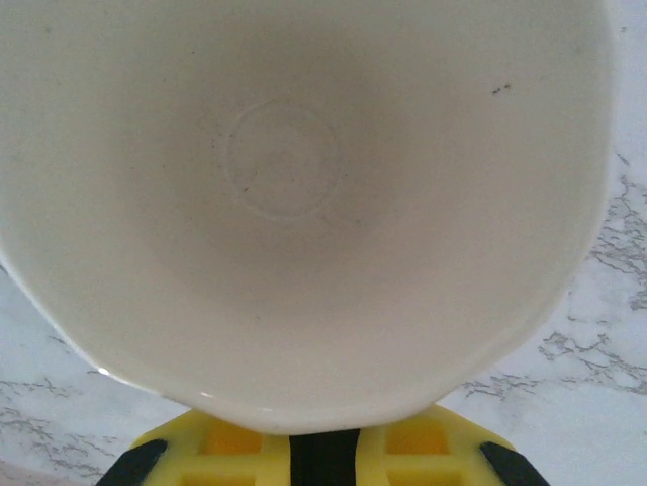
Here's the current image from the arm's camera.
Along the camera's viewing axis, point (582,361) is 0.16 metres out.
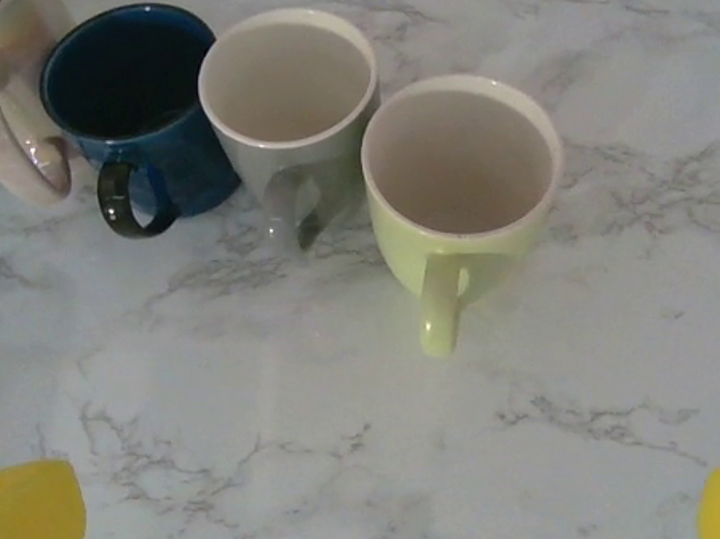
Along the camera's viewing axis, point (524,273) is 0.34 metres out.
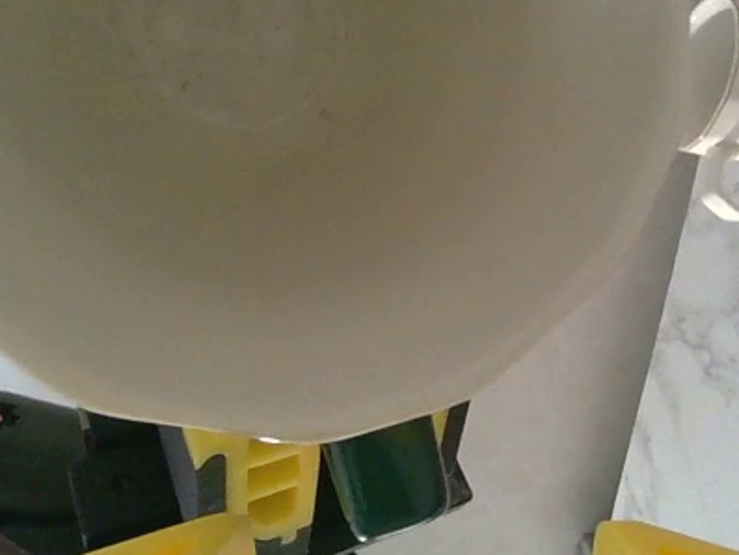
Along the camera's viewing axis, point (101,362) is 0.08 metres out.
